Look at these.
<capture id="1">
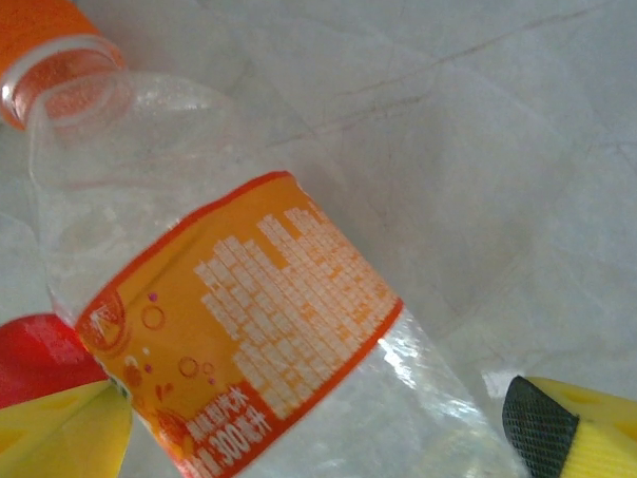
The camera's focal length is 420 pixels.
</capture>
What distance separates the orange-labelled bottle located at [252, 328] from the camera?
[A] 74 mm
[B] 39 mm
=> A
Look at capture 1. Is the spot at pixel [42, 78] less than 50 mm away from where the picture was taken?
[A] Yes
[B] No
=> B
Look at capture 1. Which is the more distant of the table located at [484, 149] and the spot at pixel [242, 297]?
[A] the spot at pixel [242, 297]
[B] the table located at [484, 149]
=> B
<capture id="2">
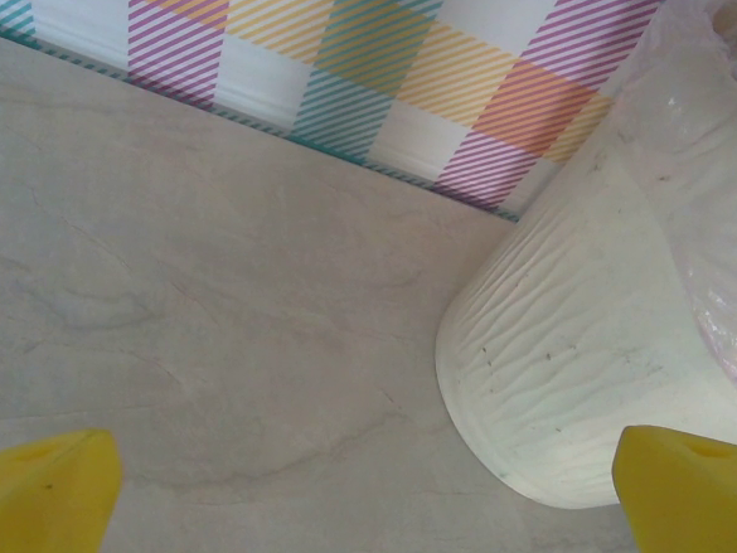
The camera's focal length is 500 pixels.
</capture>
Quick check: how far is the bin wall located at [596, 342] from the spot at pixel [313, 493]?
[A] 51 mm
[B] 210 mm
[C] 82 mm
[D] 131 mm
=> B
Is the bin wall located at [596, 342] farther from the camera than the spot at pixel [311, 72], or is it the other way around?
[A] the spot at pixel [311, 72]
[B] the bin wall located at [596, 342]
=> A
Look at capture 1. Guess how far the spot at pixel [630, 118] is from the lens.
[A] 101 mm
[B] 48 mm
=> A
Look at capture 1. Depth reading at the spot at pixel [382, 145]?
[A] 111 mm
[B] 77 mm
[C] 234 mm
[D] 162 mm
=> A
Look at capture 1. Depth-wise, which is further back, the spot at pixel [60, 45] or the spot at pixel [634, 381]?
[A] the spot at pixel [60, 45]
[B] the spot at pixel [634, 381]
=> B
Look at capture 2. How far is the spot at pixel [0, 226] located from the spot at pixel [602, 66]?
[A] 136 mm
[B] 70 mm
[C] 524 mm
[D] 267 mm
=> C
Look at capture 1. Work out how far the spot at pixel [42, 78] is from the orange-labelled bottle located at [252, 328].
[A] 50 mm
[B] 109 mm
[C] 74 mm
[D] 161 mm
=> C
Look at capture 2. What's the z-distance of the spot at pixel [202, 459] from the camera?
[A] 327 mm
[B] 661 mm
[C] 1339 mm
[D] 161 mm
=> A
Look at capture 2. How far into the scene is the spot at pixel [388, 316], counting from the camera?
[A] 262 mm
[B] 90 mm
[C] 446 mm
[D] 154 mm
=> C
